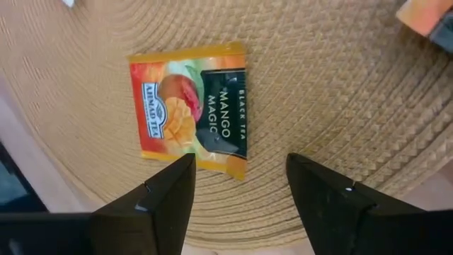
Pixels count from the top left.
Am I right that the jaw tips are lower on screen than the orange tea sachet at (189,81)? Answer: yes
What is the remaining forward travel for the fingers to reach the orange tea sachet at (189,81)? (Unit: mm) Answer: 28 millimetres
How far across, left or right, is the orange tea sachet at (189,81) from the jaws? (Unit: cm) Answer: 2.9 centimetres to the left
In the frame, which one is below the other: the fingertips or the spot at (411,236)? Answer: the spot at (411,236)
